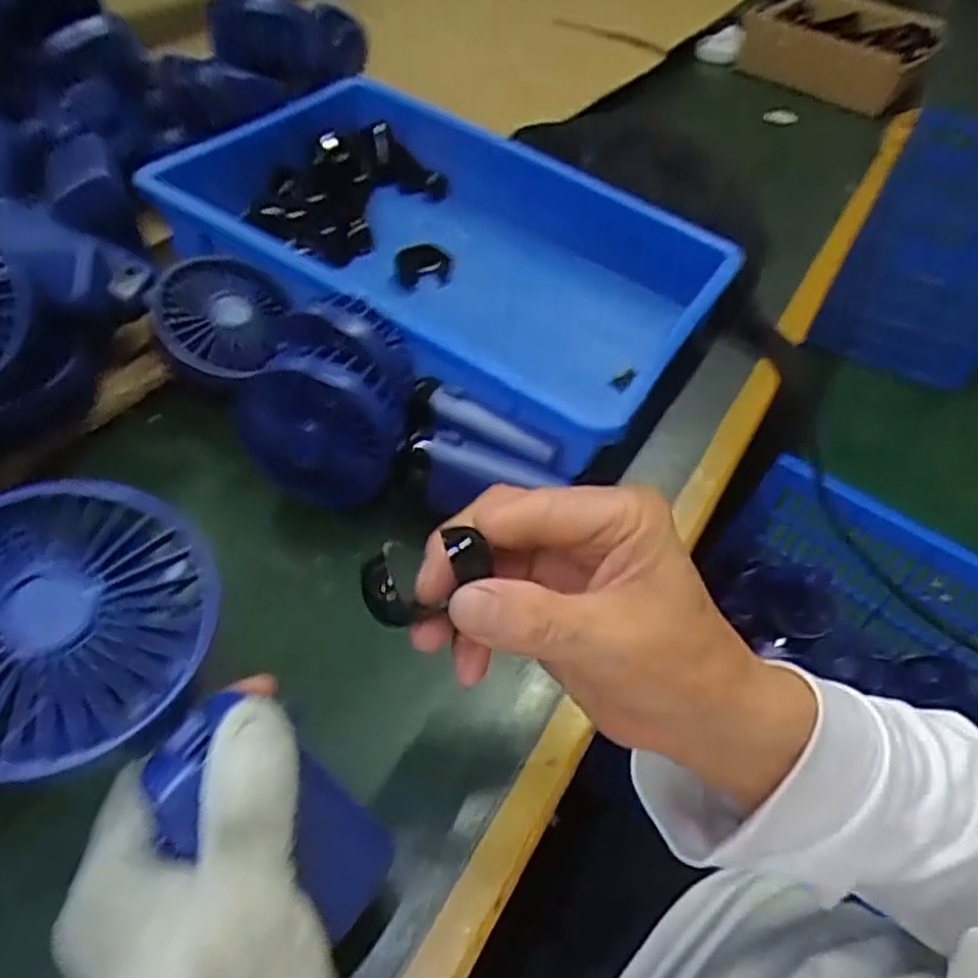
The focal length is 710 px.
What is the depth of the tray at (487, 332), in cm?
51.6
